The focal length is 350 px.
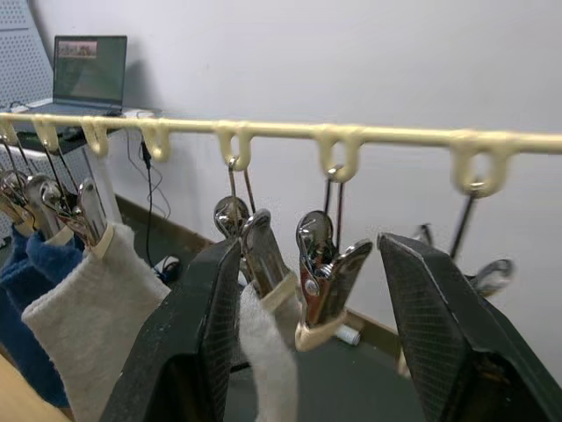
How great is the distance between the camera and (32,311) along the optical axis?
17.6 centimetres

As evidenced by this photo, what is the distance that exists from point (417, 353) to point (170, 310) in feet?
0.182

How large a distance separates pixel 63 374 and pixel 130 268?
0.072 metres

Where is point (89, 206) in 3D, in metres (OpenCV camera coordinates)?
(-0.097, -0.001, 0.172)

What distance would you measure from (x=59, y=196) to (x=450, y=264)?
0.181 metres

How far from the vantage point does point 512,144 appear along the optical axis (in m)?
0.101

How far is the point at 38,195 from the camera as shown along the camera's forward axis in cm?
17.8

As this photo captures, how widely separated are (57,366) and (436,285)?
0.697 feet

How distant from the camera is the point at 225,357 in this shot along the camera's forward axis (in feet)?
0.239

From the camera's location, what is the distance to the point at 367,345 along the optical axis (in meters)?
1.005

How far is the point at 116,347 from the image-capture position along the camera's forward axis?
20.8cm

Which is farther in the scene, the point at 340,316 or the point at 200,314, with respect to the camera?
the point at 340,316

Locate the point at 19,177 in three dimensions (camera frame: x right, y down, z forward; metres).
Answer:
(-0.141, -0.017, 0.182)

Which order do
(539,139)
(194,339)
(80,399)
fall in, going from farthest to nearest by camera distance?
(80,399) → (539,139) → (194,339)

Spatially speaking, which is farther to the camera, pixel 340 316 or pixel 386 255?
pixel 340 316

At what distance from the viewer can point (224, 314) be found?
0.075 m

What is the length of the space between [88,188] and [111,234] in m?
0.030

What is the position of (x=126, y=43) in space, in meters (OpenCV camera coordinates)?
(-0.467, -0.496, 1.023)

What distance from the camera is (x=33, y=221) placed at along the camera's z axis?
7.59 inches

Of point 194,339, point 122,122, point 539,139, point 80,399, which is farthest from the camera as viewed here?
point 80,399

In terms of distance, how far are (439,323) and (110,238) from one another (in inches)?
6.77

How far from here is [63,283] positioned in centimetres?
18.2

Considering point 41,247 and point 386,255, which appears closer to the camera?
point 386,255
